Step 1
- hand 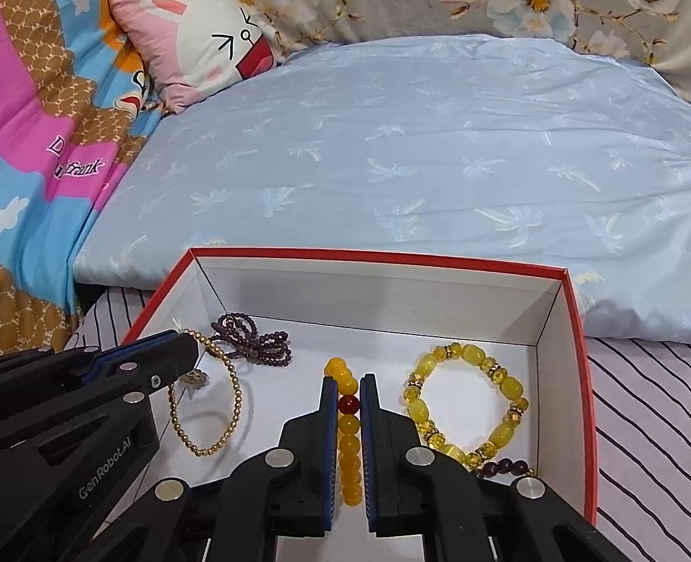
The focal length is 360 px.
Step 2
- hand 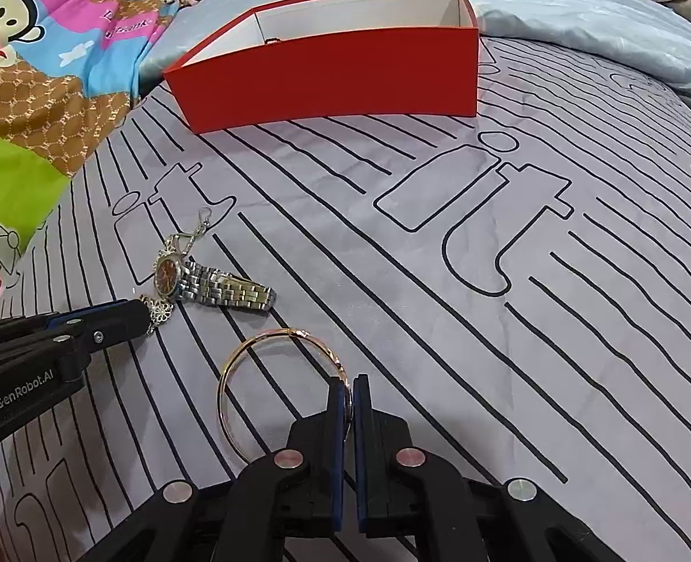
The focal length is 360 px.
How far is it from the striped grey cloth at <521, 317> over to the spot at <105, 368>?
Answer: About 8 inches
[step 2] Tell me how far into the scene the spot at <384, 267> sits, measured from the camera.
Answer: About 6 inches
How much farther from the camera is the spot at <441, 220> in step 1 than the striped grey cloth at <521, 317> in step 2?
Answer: 4 inches
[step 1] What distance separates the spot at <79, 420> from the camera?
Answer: About 3 inches
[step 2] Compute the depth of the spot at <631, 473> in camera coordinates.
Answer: About 3 inches
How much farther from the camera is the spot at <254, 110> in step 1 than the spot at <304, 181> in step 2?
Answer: 12 inches
